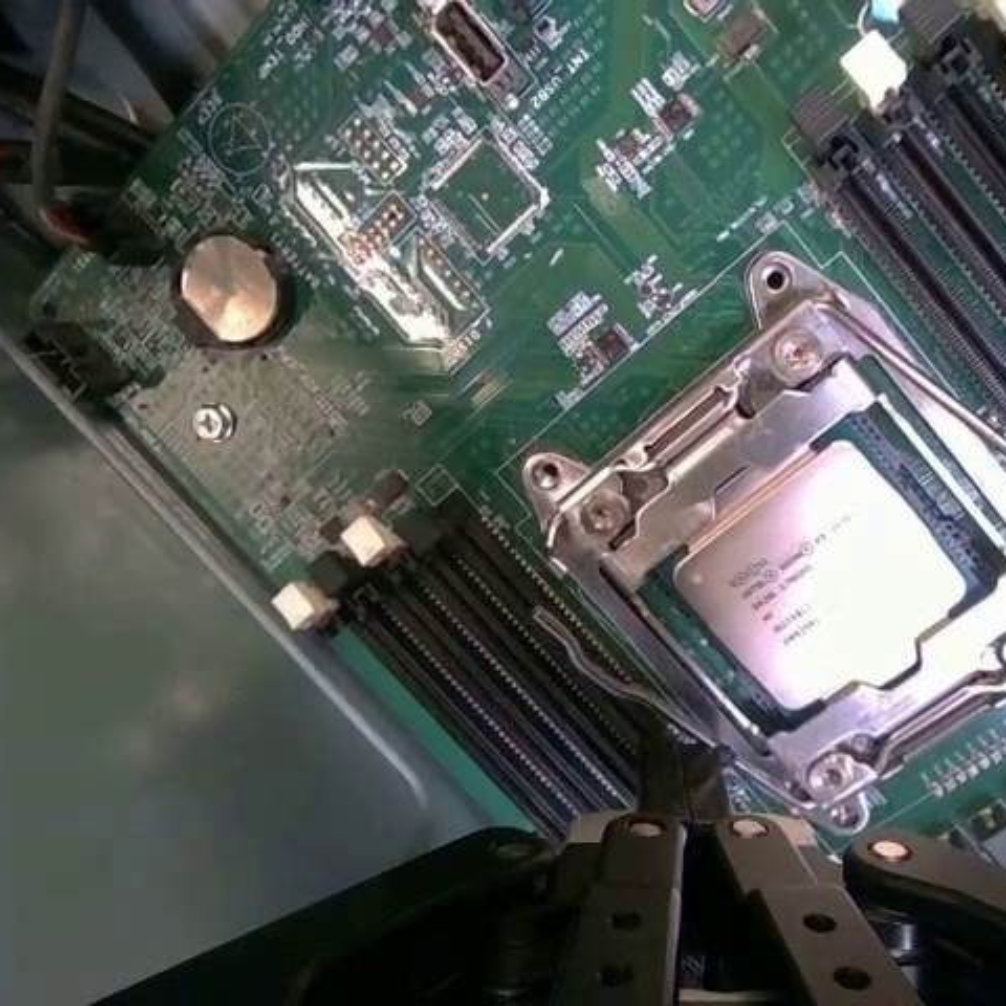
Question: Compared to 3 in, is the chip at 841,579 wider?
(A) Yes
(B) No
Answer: B

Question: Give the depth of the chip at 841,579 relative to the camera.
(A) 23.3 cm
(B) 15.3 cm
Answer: B

